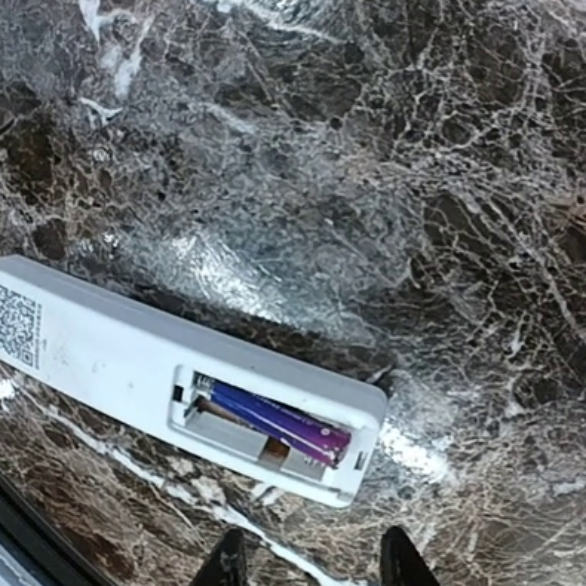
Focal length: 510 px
Operator: how far is the QR sticker at <14, 316> in front of gripper along the direction its pointing
Robot: 7.3 cm
Operator: How far does the QR sticker at <14, 316> sit to either side of the jaws?
Robot: 10.3 cm left
Operator: Up or down, and how much, to bring the fingers in line with the QR sticker at <14, 316> in the wrist camera picture?
Robot: 1.3 cm up
